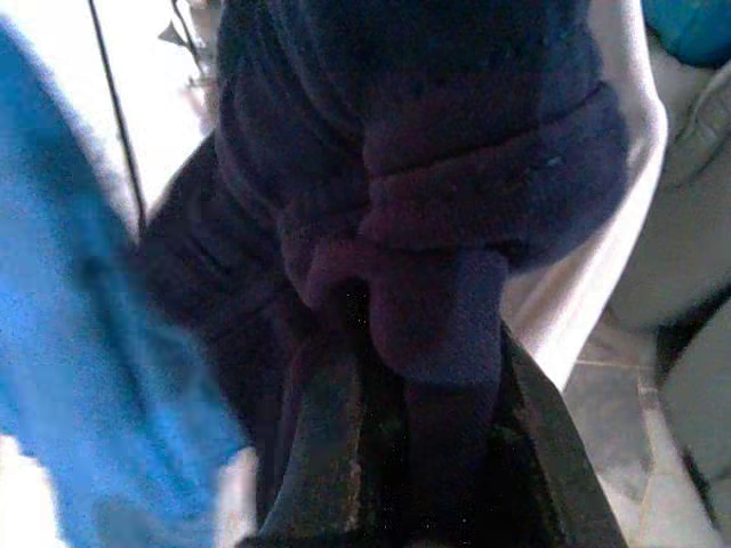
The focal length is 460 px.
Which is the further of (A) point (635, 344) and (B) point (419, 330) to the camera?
(A) point (635, 344)

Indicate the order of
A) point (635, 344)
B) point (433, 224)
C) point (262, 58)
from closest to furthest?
point (433, 224) < point (262, 58) < point (635, 344)

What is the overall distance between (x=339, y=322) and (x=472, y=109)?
0.035m

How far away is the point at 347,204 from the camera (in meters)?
0.083

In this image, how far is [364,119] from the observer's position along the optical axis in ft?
0.223

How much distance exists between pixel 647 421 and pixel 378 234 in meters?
0.925

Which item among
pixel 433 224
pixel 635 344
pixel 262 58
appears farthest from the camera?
pixel 635 344

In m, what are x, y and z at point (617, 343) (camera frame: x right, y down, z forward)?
(0.469, 0.137, 0.853)

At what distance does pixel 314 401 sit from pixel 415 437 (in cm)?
1.4

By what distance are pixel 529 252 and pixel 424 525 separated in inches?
1.57

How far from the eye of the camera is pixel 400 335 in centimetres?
6.1

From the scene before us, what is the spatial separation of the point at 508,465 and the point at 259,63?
0.083 m

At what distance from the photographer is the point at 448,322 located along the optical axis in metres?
0.060

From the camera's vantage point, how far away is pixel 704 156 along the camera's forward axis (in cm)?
62.9

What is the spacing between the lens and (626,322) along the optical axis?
84.4 centimetres

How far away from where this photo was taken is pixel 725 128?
1.935 feet

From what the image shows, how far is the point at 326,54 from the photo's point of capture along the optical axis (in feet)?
0.229

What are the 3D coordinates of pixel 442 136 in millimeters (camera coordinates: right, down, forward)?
(10, -17, 60)

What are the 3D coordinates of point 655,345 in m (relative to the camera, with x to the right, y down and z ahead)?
(0.510, 0.134, 0.807)

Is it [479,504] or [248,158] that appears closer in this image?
[479,504]

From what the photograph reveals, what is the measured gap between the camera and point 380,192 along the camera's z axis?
0.064 meters

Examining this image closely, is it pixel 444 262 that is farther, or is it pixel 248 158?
pixel 248 158

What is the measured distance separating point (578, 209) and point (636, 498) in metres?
0.940
